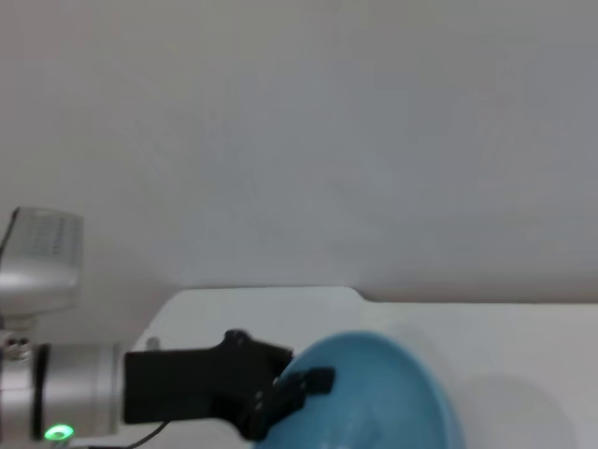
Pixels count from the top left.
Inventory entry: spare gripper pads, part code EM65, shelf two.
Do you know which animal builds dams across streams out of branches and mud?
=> The beaver
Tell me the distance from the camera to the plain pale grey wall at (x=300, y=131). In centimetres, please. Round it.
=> Its depth is about 48 cm.
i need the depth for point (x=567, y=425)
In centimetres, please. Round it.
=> I'd estimate 40 cm.
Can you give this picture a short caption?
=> A robot arm with a black gripper reaches a rounded object on a white surface.
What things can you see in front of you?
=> Robot arm, black gripper, blue bowl, white table, wall
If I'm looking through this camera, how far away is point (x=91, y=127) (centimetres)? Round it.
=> That's 63 cm.
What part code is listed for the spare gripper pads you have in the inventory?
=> EM65
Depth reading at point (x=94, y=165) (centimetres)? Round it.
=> Roughly 69 cm from the viewpoint.
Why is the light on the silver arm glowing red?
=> It isn't red; the light on the arm is glowing green.
